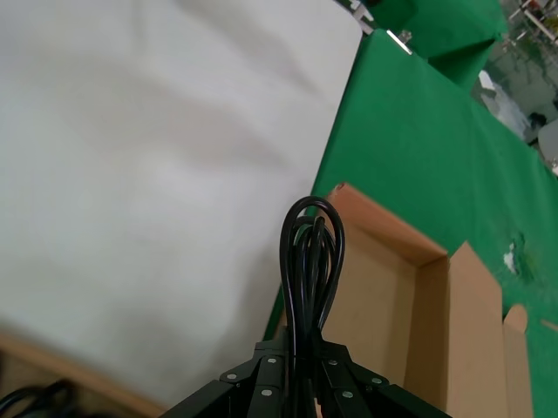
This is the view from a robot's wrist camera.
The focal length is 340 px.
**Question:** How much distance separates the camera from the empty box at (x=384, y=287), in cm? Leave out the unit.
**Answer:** 43.8

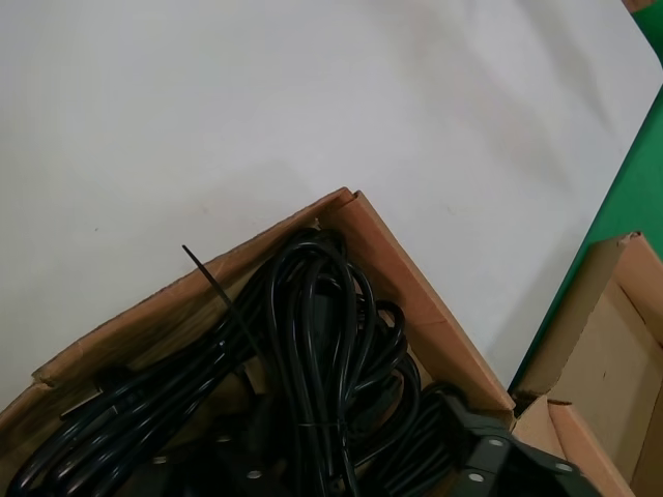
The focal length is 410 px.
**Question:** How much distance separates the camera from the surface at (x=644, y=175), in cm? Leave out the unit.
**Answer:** 57.1

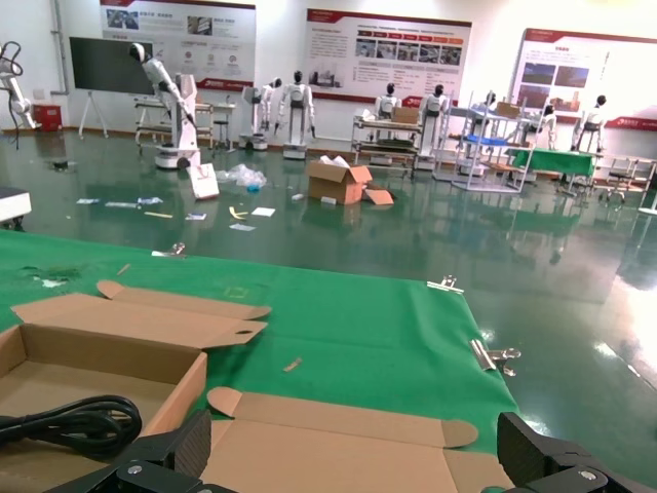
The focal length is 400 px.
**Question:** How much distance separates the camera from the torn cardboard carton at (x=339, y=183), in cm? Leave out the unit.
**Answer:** 431.3

